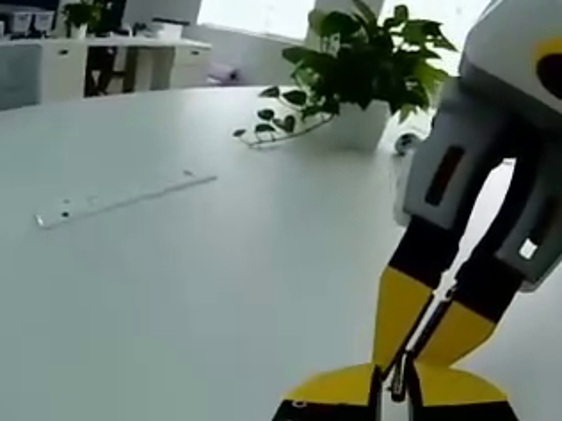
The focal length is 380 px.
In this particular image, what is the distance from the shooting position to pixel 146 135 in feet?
2.384

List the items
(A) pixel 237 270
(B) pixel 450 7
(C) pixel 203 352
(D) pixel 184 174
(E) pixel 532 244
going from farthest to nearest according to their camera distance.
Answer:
(B) pixel 450 7 → (D) pixel 184 174 → (A) pixel 237 270 → (C) pixel 203 352 → (E) pixel 532 244

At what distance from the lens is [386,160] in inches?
33.36

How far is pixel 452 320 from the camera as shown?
0.408 ft

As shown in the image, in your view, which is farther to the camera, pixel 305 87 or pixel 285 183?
pixel 305 87

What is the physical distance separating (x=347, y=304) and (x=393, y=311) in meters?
0.244

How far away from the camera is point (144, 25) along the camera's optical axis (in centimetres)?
328.7

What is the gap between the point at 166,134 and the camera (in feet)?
2.474

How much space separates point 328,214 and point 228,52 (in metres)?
3.490

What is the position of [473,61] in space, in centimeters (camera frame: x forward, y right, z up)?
(11.7, 6.8, 5.6)

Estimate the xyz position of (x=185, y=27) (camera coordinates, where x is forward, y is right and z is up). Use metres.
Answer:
(3.949, -1.233, 2.070)

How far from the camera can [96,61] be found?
3228 millimetres

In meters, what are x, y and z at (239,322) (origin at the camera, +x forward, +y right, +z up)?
(0.329, -0.041, -0.100)

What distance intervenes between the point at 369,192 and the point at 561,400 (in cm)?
46.9

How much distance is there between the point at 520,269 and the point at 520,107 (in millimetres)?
64

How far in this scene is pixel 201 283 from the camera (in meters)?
0.370

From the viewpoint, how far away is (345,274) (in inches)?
16.49

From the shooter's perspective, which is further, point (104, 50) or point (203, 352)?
point (104, 50)

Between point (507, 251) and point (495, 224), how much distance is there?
0.014 meters

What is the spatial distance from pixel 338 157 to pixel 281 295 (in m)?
0.488

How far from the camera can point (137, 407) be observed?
231 millimetres

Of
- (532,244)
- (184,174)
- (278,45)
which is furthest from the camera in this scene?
(278,45)

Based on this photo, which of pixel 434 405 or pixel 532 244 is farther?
pixel 532 244
